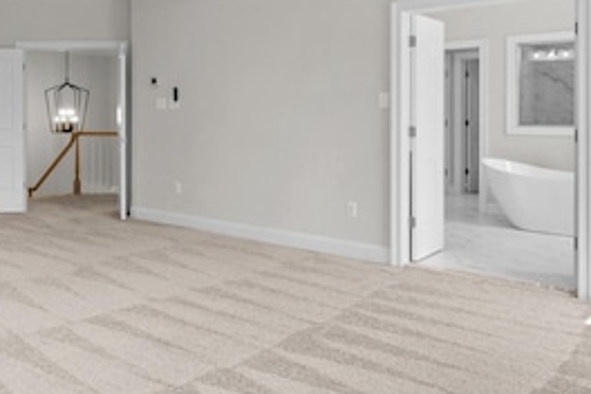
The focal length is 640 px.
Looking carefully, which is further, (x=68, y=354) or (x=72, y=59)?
(x=72, y=59)

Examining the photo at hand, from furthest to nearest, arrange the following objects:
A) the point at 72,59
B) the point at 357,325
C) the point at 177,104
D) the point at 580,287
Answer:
the point at 72,59 > the point at 177,104 > the point at 580,287 > the point at 357,325

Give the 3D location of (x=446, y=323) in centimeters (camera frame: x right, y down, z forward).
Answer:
(87, 74, 420)

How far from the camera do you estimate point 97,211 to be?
807 cm

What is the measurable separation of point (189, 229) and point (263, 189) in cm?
109

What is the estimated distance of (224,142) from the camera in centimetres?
659

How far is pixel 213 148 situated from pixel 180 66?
103 centimetres

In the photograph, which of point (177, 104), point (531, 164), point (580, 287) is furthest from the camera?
point (531, 164)

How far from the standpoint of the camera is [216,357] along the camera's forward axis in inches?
135

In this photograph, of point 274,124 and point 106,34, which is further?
point 106,34

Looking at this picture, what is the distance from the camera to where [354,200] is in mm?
5813

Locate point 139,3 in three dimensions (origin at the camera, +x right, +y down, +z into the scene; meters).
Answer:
(-1.84, -2.29, 7.17)

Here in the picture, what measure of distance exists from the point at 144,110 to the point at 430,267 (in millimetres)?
3677

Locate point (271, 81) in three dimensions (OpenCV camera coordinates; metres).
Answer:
(-0.25, -1.13, 6.15)

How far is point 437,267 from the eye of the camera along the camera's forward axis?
18.5 feet

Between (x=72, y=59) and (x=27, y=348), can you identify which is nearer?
(x=27, y=348)

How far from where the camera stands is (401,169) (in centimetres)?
551

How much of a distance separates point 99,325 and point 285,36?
3368 millimetres

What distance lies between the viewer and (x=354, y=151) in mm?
5760

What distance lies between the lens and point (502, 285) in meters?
5.18

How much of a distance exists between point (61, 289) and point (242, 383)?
1.94 metres

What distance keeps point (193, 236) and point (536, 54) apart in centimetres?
513

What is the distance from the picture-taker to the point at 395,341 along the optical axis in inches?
151
